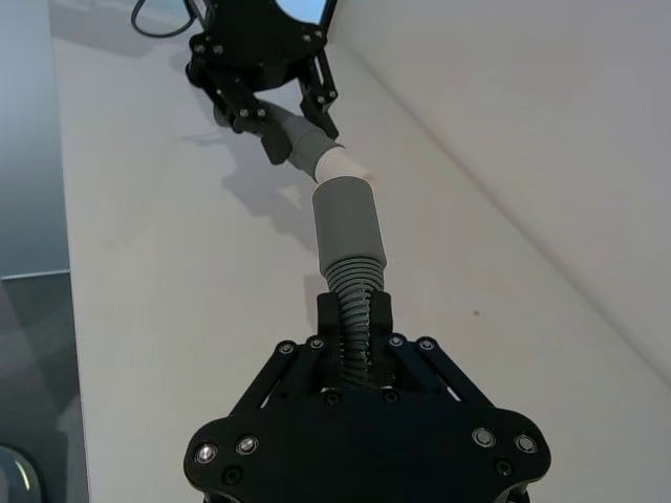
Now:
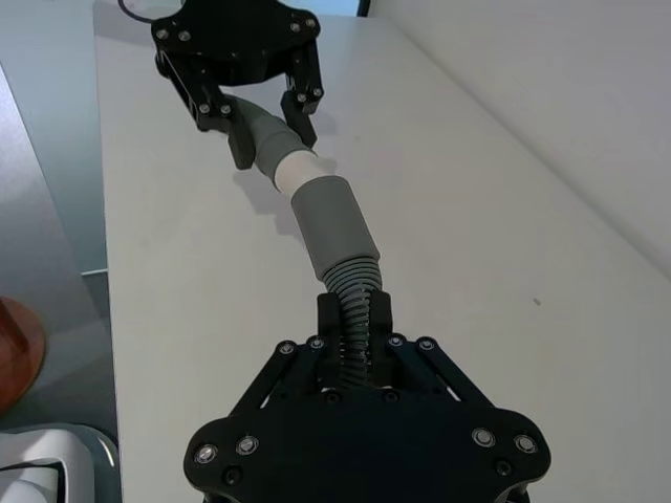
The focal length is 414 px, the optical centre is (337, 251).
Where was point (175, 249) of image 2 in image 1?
[143, 254]
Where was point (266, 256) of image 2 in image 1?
[236, 266]
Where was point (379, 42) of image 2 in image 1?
hidden
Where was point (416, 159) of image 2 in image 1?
hidden
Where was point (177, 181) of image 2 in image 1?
[145, 186]
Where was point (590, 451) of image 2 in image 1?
hidden
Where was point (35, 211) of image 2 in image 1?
out of view
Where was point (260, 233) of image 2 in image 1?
[229, 243]
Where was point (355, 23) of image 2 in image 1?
hidden
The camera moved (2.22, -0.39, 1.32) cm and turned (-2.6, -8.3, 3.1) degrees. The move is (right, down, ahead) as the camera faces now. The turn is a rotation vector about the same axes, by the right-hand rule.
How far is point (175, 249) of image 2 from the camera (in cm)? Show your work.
Same point in image 1: (143, 254)
Lens distortion: small
Corrected for the turn = (143, 254) rotated by (2.6, 8.3, -3.1) degrees = (212, 244)
Shift in x = 212 - 175 = 37 px
Pixels from centre = 212 - 337 = -125 px
Depth = (focal length · move right - pixels from centre · move ahead) / shift = (414 · 2.22 - (-125) · 1.32) / 37 = (919.08 - (-165)) / 37 = 1084.08 / 37 = 29.3 cm
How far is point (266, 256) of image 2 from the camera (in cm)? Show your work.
Same point in image 1: (236, 266)
Lens distortion: small
Corrected for the turn = (236, 266) rotated by (2.6, 8.3, -3.1) degrees = (298, 251)
Shift in x = 298 - 266 = 32 px
Pixels from centre = 298 - 337 = -39 px
Depth = (focal length · move right - pixels from centre · move ahead) / shift = (414 · 2.22 - (-39) · 1.32) / 32 = (919.08 - (-51.48)) / 32 = 970.56 / 32 = 30.3 cm
